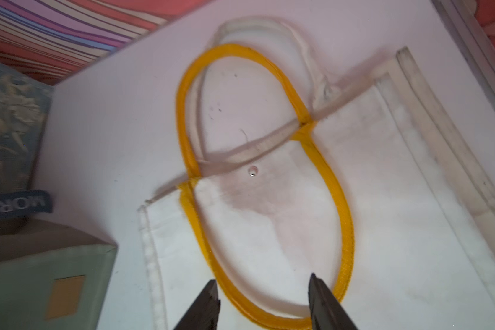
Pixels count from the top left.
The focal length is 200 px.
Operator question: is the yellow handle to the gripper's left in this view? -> no
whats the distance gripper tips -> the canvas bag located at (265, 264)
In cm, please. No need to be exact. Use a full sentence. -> Distance from the claw tips to the canvas bag is estimated at 12 centimeters.
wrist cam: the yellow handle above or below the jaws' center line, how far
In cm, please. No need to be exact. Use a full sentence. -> To bring the jaws onto the yellow handle vertically in the wrist view, the gripper should travel 12 centimeters down.
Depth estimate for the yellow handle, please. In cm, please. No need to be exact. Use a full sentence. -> The yellow handle appears at a camera distance of 19 centimeters.
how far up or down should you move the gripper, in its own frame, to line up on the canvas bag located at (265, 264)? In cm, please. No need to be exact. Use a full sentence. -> The up/down offset of the canvas bag located at (265, 264) from the tool axis, in the gripper frame, is 8 centimeters down.
